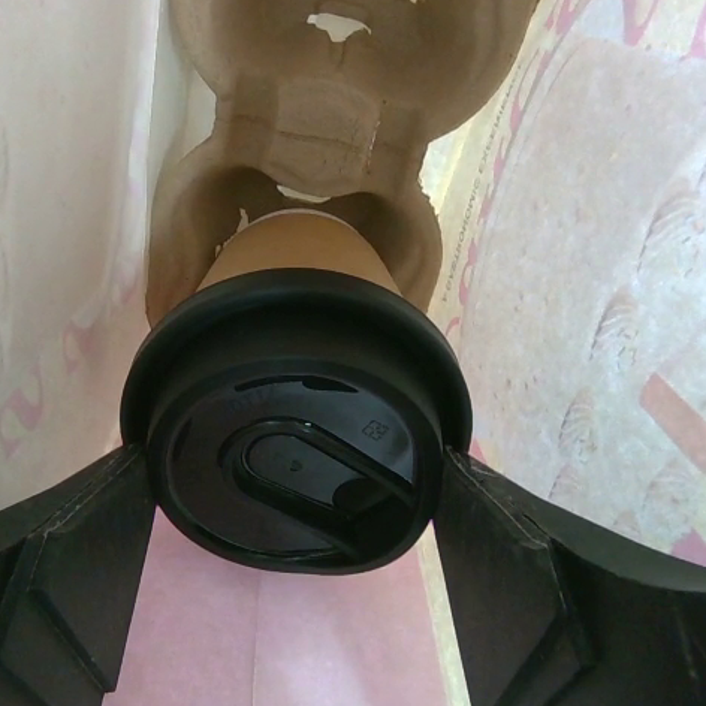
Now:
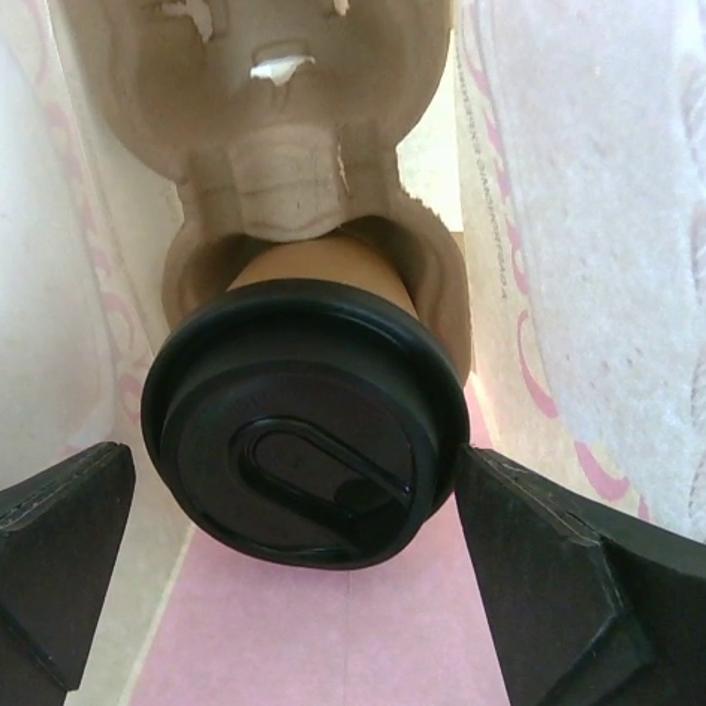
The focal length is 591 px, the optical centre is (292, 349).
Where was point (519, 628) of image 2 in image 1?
on the gripper
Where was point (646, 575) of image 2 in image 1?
on the gripper
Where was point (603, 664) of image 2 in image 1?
on the gripper
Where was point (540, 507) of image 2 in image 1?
on the gripper
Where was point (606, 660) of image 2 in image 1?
on the gripper
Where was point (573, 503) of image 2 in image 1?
on the gripper
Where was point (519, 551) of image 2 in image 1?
on the gripper
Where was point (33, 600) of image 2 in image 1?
on the gripper
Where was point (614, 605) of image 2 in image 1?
on the gripper
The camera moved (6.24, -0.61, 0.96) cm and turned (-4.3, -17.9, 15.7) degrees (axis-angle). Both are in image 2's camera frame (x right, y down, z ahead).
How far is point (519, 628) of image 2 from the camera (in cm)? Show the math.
In image 1: it moves with the camera, so can't triangulate
Estimated depth ≈ 10.3 cm
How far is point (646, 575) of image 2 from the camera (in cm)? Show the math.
In image 1: it moves with the camera, so can't triangulate
Estimated depth ≈ 6.7 cm
